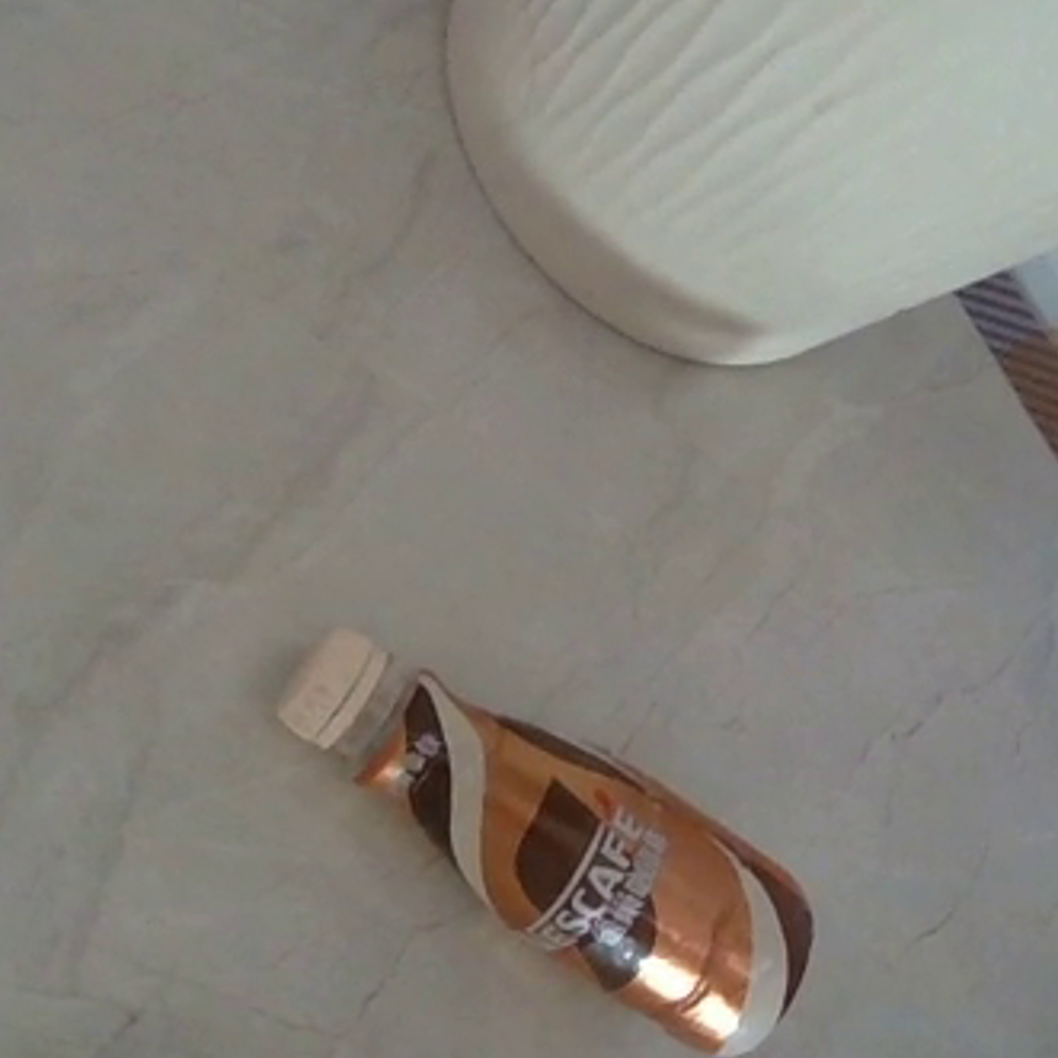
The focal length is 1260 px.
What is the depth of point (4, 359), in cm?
35.7
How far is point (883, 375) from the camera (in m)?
0.561
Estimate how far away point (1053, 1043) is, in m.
0.473
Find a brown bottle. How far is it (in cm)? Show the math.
Pixel: (570, 861)
Edge pixels: (301, 665), (793, 993)
Apparent size = sqrt((793 - 301)^2 + (993 - 665)^2) = 591 px
Actual size ≈ 16.3 cm
Depth = focal length * actual size / apparent size = 1260 * 16.3 / 591 = 34.8 cm
